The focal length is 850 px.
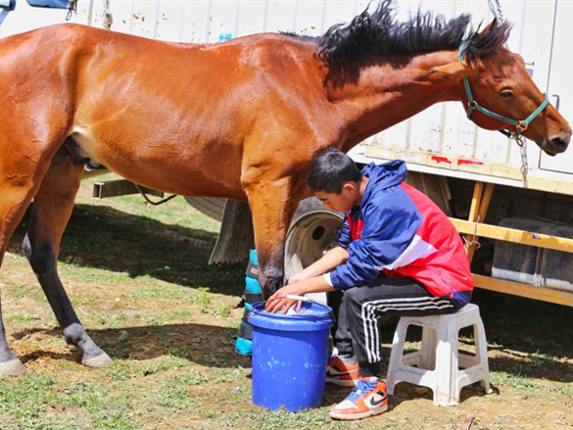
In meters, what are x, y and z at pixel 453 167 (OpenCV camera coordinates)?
(1.16, -0.33, 5.87)

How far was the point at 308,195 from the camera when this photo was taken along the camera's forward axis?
491cm

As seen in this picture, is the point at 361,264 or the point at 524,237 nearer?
the point at 361,264

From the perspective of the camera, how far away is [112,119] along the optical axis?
4.85 m

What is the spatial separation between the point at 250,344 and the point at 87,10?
350 cm

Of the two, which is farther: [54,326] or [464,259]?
[54,326]

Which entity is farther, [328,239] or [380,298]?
[328,239]

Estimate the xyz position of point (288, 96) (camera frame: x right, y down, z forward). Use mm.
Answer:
(11, -662, 4738)

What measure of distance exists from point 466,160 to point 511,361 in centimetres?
142

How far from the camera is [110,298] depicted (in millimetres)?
6809

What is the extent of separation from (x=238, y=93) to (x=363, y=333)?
4.95ft

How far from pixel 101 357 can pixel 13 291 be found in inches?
73.2

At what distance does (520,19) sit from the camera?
570 centimetres

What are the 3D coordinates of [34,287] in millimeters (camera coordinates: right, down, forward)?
(-2022, 582, 6834)

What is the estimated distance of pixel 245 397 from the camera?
4.67m

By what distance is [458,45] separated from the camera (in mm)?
4843

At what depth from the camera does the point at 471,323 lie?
4.89m

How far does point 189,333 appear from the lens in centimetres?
597

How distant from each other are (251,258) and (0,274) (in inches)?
105

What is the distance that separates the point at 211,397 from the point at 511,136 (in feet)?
7.62

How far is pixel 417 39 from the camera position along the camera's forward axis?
15.9 ft
